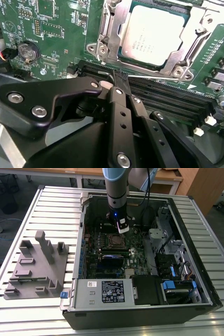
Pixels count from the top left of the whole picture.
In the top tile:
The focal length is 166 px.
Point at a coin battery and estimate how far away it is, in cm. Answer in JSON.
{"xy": [28, 51], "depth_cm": 17.0}
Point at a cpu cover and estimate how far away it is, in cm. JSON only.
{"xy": [111, 30], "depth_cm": 13.5}
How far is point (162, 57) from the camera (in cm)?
13.9
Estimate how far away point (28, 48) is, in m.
0.168
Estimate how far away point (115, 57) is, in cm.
15.0
